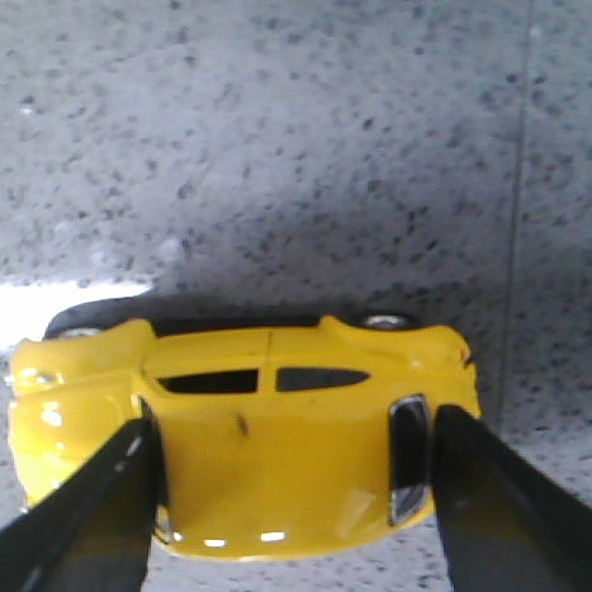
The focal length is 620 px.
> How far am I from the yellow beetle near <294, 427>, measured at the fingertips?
~0.4 inches
